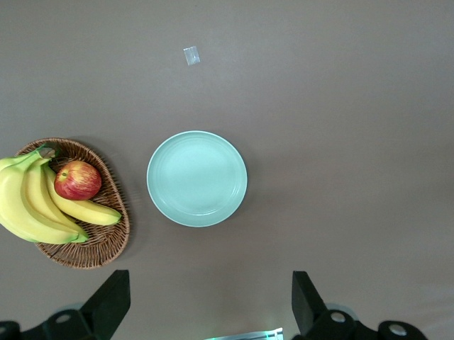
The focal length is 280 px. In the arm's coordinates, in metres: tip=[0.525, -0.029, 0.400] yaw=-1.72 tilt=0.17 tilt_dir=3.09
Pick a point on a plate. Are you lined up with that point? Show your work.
Plate: at (196, 173)
Where the gripper would land: (220, 153)
Offset right in the picture ≈ -0.049 m
Offset up in the picture ≈ -0.041 m
Picture right, in the arm's axes = (cos(yaw), sin(yaw)) = (cos(-1.72), sin(-1.72)) = (-0.149, -0.989)
Picture up, in the arm's axes = (-sin(yaw), cos(yaw)) = (0.989, -0.149)
Move = offset right × picture right + offset up × picture up = -0.049 × (-0.149, -0.989) + (-0.041) × (0.989, -0.149) = (-0.033, 0.055) m
New position = tip + move = (0.525, -0.029) + (-0.033, 0.055) = (0.492, 0.026) m
Length of the move = √((-0.033)² + 0.055²) = 0.064 m
Lined up (within 0.02 m)? 0.064 ≥ 0.02, so no
